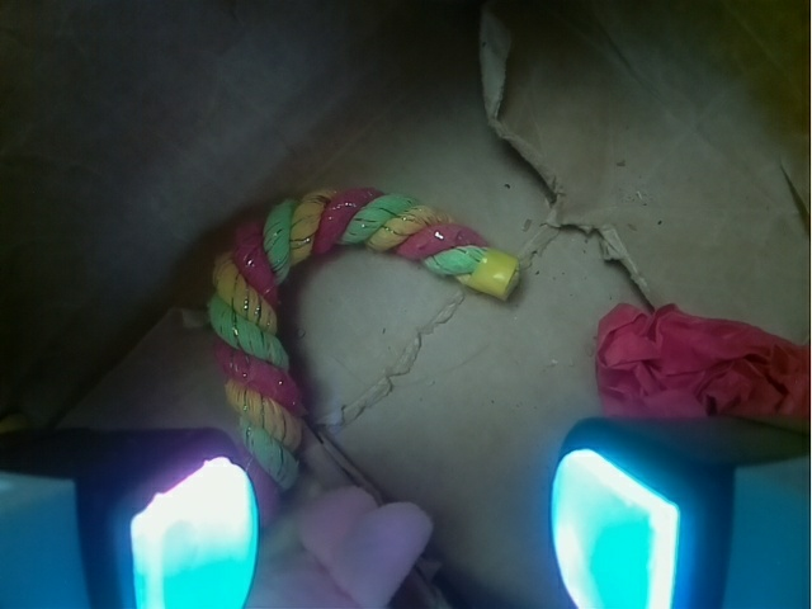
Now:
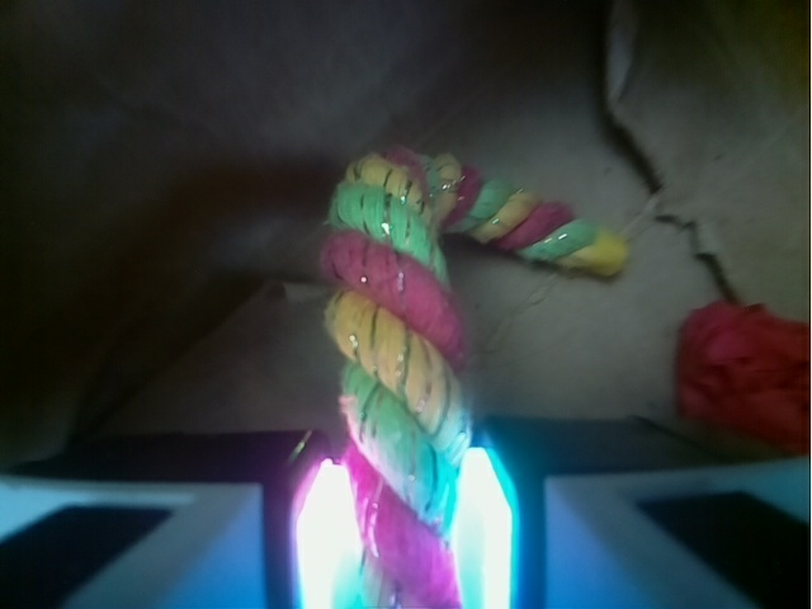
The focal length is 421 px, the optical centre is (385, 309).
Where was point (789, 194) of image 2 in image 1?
[704, 191]
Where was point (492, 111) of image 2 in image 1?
[389, 138]
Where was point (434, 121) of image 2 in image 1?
[332, 151]
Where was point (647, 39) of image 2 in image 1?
[535, 56]
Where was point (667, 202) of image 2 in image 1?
[567, 211]
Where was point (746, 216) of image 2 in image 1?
[657, 218]
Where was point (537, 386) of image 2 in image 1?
[451, 407]
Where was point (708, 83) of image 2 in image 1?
[604, 90]
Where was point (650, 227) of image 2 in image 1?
[556, 237]
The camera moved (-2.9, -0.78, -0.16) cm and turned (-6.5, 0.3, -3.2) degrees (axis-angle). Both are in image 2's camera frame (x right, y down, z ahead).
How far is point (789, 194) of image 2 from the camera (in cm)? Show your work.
In image 1: (704, 191)
Lens distortion: too large to triangulate
Depth by eye: about 11.9 cm
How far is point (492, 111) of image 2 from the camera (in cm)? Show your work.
In image 1: (389, 138)
Lens distortion: small
Without the rotation = (389, 138) rotated by (6.5, -0.3, 3.2) degrees = (398, 80)
Parallax in x = 398 - 492 = -94 px
Pixels from centre = 398 - 385 = 13 px
Depth = (focal length * move right - pixels from centre * move ahead) / parallax = (421 * (-2.9) - 13 * (-0.16)) / (-94) = (-1220.9 - (-2.08)) / (-94) = -1218.82 / (-94) = 13.0 cm
